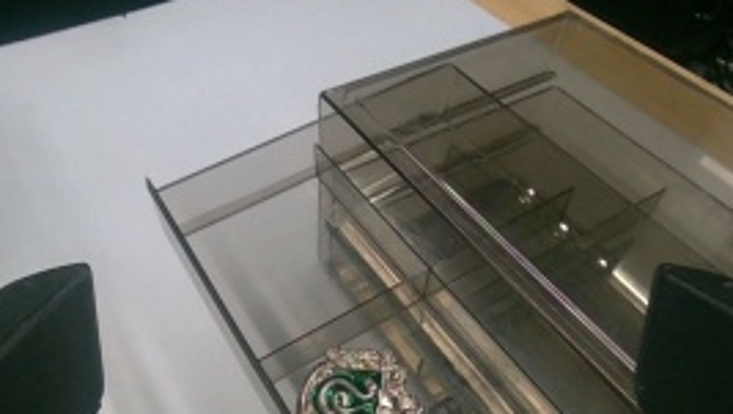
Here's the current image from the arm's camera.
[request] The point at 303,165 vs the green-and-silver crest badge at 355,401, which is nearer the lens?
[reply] the green-and-silver crest badge at 355,401
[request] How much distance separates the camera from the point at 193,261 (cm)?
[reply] 18cm
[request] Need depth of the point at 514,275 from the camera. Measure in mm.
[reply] 180mm
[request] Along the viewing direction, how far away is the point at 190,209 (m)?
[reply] 0.21m
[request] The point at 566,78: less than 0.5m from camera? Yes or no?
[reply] yes
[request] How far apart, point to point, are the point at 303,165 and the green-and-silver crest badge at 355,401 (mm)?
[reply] 101mm
